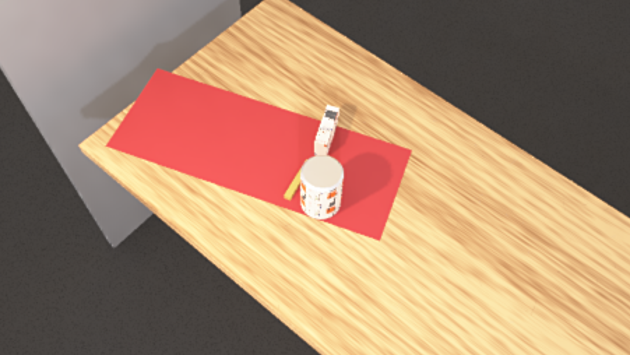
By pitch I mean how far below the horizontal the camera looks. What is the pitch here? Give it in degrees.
About 59 degrees
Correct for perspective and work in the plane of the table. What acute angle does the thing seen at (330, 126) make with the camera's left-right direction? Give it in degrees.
About 74 degrees
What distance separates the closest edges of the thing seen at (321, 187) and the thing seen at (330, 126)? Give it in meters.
About 0.06 m
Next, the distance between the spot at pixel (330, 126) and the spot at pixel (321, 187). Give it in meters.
About 0.18 m
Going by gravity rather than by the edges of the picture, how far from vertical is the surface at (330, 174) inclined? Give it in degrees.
About 90 degrees
